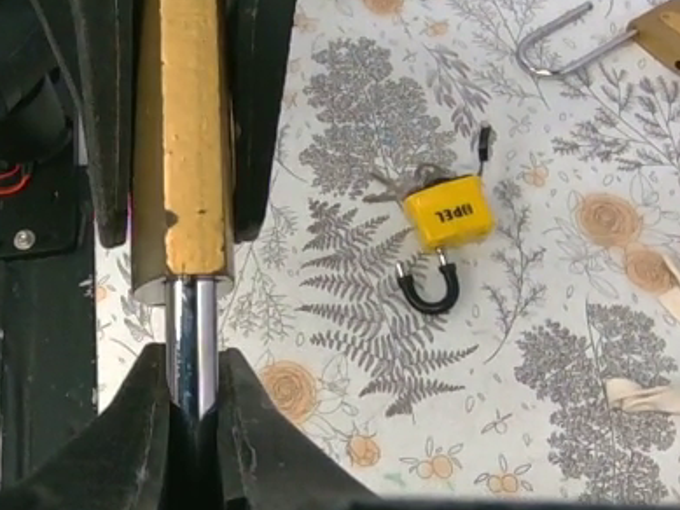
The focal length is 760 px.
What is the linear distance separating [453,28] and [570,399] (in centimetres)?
29.1

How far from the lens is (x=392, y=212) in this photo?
0.519 meters

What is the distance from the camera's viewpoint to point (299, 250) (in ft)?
1.644

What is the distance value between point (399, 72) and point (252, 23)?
0.472 metres

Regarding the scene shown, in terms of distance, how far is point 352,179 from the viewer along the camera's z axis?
53.0cm

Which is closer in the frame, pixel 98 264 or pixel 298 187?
pixel 98 264

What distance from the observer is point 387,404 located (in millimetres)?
455

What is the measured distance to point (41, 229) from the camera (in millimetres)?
491

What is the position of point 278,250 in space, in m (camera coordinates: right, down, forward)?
(-0.042, -0.003, 0.500)

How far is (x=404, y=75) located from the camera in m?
0.574

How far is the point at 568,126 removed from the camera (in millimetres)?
557

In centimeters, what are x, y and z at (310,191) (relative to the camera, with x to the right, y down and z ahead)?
(-2.2, -4.3, 52.3)

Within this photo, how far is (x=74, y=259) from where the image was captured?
489 mm

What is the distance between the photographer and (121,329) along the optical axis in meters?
0.468

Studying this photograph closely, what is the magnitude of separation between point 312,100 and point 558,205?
0.601 ft

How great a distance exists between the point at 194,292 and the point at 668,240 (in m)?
0.467

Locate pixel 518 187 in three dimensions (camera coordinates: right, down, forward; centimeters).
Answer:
(11.4, -4.4, 53.2)

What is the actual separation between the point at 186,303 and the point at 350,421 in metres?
0.356

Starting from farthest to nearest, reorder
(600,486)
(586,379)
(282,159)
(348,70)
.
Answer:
(348,70) > (282,159) > (586,379) > (600,486)

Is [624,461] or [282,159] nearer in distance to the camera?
[624,461]

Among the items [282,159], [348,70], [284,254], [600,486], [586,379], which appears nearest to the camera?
[600,486]

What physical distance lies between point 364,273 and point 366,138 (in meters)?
0.106
